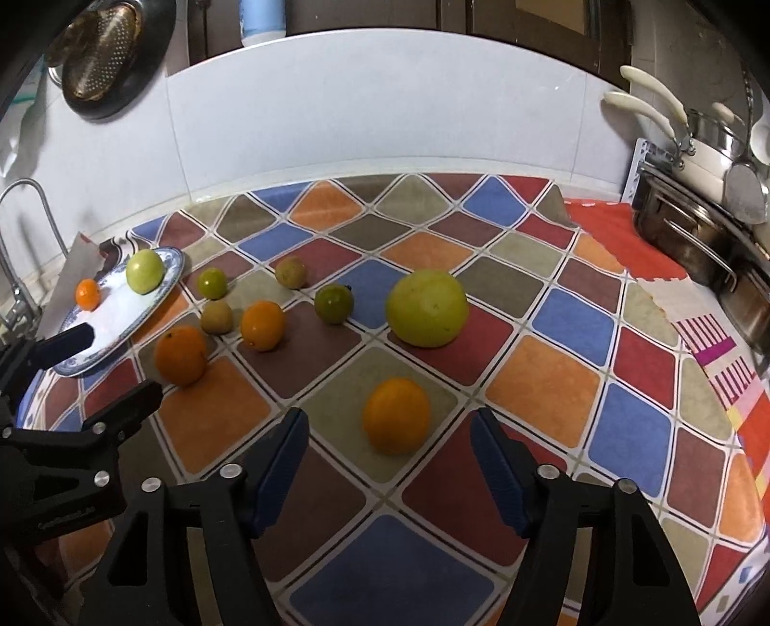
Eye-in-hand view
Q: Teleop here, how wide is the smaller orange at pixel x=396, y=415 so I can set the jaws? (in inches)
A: Around 1.4 in
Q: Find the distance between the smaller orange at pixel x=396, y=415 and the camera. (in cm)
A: Around 13.2 cm
